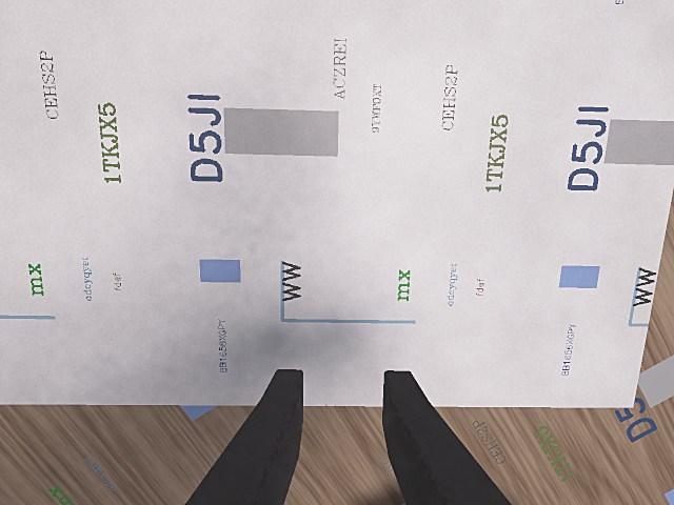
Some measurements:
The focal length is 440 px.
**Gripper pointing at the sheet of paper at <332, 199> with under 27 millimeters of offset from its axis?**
No

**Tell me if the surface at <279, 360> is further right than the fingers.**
No

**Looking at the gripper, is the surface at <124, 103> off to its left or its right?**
Left

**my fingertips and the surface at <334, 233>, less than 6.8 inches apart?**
Yes

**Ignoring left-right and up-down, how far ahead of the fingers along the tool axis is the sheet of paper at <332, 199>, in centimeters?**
6.6 centimeters

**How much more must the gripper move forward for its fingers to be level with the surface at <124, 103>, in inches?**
2.5 inches

